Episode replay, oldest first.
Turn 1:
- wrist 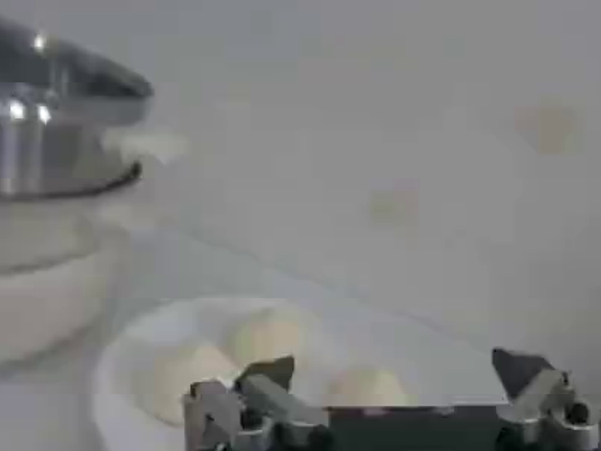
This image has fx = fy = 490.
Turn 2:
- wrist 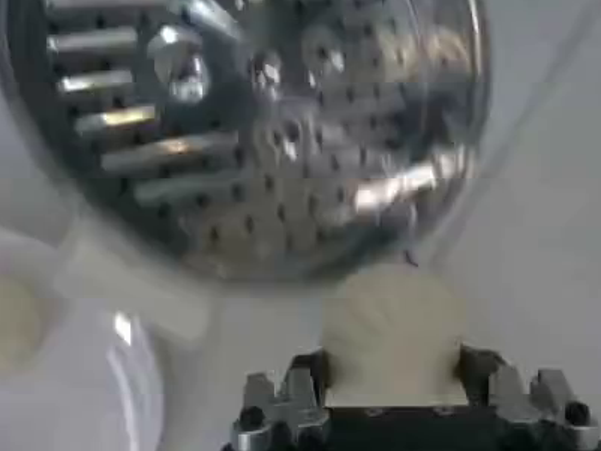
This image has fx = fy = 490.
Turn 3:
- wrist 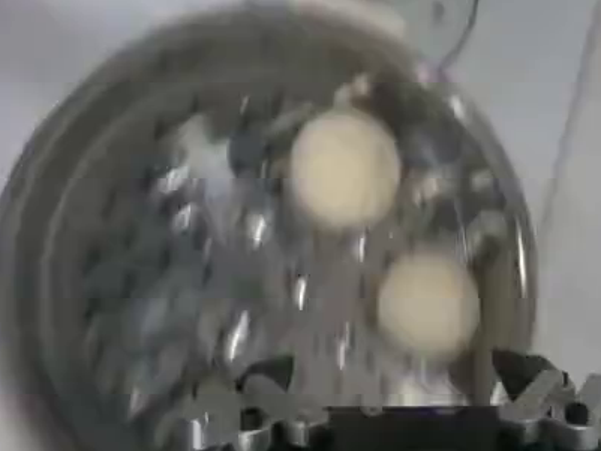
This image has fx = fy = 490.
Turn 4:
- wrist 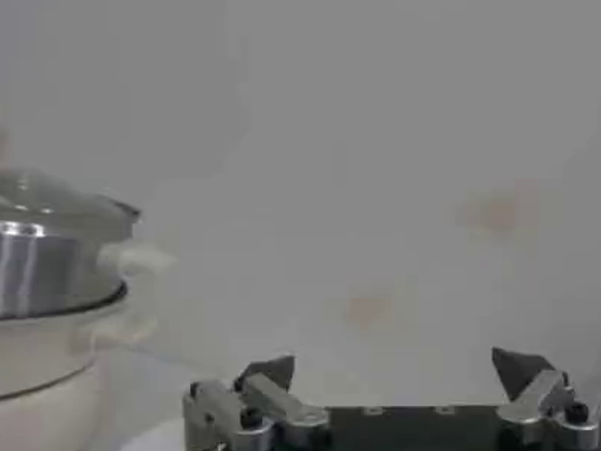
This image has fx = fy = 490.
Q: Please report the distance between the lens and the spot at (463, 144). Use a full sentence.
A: Looking through the camera, the spot at (463, 144) is about 26.0in away.
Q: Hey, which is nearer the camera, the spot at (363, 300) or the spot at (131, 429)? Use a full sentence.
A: Comparing the spot at (363, 300) and the spot at (131, 429), the smaller distance from the camera belongs to the spot at (131, 429).
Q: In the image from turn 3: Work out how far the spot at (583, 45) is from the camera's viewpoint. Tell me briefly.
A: The spot at (583, 45) sits 23.4in from the camera.
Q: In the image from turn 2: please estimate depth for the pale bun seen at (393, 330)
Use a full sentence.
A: The camera sees the pale bun seen at (393, 330) at a depth of 7.6in.
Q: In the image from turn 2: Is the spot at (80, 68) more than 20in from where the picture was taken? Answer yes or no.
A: no
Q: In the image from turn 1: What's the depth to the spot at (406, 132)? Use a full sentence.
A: As far as I can tell, the spot at (406, 132) is 25.7in from the camera.
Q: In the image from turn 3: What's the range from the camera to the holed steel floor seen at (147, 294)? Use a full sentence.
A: Along the camera's viewing axis, the holed steel floor seen at (147, 294) is 12.2in out.
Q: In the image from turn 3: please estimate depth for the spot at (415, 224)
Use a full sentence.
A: The camera sees the spot at (415, 224) at a depth of 13.9in.
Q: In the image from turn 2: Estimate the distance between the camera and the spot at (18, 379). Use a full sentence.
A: Relative to the camera, the spot at (18, 379) sits at a depth of 16.6in.
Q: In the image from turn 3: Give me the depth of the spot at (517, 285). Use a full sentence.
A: The estimated depth of the spot at (517, 285) from the camera is 11.5in.
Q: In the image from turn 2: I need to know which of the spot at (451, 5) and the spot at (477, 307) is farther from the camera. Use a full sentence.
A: Comparing how far the spot at (451, 5) and the spot at (477, 307) are from the camera, the farther is the spot at (477, 307).
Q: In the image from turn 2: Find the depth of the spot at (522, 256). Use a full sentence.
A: The distance between the camera and the spot at (522, 256) comes out to 22.3in.
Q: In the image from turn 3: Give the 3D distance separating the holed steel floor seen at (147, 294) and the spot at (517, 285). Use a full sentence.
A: From the holed steel floor seen at (147, 294) to the spot at (517, 285) it is 9.0in.
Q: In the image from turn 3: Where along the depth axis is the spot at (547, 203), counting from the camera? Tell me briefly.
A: The spot at (547, 203) is at a depth of 21.9in.
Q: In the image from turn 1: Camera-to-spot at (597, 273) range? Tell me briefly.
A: The spot at (597, 273) sits 25.7in from the camera.
